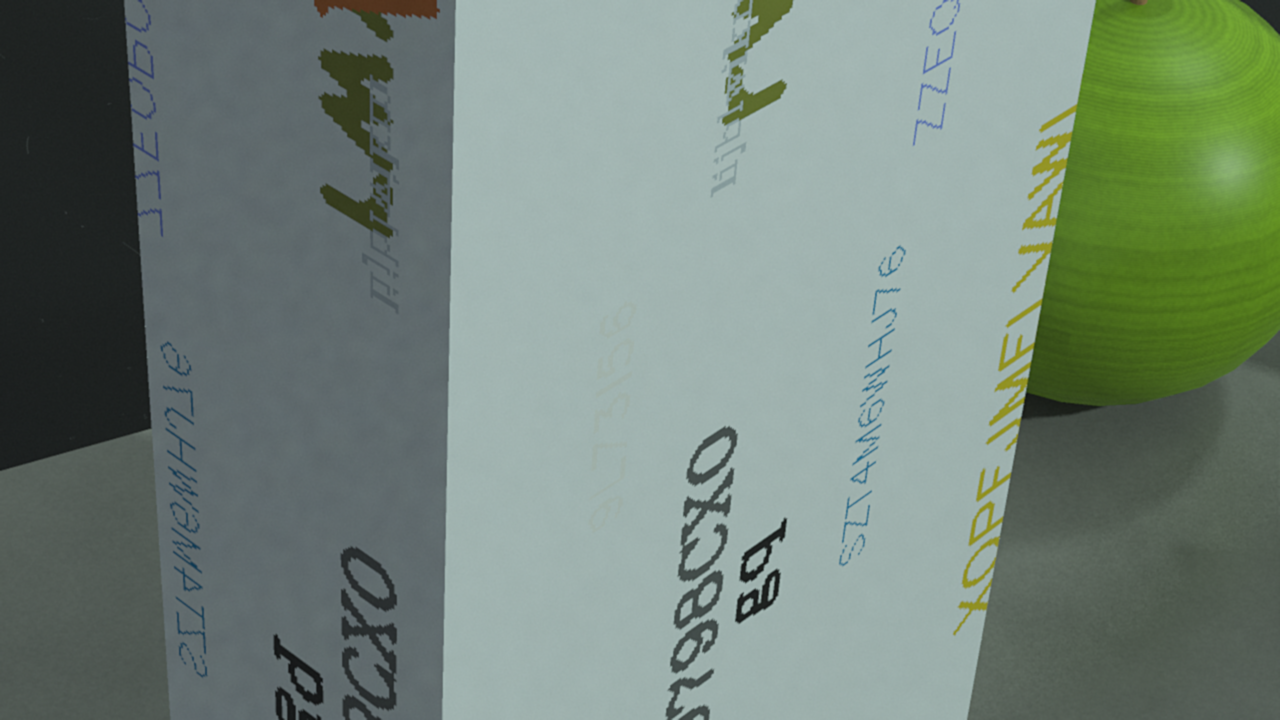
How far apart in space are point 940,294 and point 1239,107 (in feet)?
0.367

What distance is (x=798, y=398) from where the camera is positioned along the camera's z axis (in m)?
0.266

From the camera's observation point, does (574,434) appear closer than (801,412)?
Yes

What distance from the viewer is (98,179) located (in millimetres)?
1594

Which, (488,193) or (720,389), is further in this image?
(720,389)

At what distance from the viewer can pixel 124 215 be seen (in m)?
1.566

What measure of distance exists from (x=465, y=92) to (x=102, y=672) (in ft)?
0.555

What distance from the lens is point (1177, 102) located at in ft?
1.222

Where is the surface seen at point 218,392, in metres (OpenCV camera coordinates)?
(-0.038, 0.003, 0.246)

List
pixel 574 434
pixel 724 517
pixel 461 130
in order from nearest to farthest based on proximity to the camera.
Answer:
pixel 461 130 → pixel 574 434 → pixel 724 517

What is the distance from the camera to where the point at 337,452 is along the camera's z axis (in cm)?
23.7

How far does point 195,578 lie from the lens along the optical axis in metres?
0.264

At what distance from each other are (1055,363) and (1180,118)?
39mm

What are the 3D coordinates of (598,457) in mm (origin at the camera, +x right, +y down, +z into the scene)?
(-4, 9, 243)

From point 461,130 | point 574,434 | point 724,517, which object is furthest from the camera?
point 724,517

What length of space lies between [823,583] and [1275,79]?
5.16 inches

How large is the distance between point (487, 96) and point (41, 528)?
7.34 inches

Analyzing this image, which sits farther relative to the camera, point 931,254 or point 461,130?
point 931,254

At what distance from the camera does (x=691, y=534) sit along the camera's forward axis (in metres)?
0.262

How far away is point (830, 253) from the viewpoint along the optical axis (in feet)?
0.847

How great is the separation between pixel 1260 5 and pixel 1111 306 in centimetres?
152.6

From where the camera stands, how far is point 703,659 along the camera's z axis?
27.6 centimetres

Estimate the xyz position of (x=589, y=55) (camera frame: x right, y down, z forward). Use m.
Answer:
(-0.004, -0.024, 0.215)
